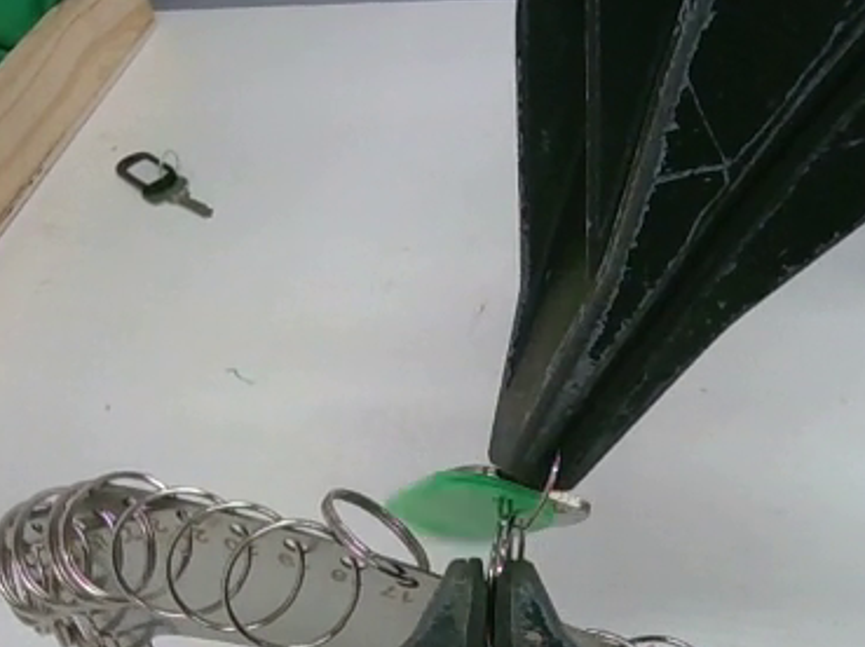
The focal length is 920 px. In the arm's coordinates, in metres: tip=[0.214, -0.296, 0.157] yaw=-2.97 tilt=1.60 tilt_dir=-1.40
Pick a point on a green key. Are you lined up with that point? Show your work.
Green key: at (458, 498)
Going straight down, the gripper lands at: (492, 577)
Gap right in the image ≈ -0.003 m
Gap up in the image ≈ 0.007 m
Image right, in the arm's axes = (cos(yaw), sin(yaw)) = (cos(-2.97), sin(-2.97)) = (-0.985, -0.171)
Image up, in the arm's axes = (-sin(yaw), cos(yaw)) = (0.171, -0.985)
Move = gap right × image right + gap up × image up = -0.003 × (-0.985, -0.171) + 0.007 × (0.171, -0.985) = (0.004, -0.006) m
Target = tip + move = (0.214, -0.296) + (0.004, -0.006) = (0.218, -0.302) m
Distance to move = √(0.004² + (-0.006)²) = 0.007 m
Lined up (within 0.02 m)? 0.007 < 0.02, so yes
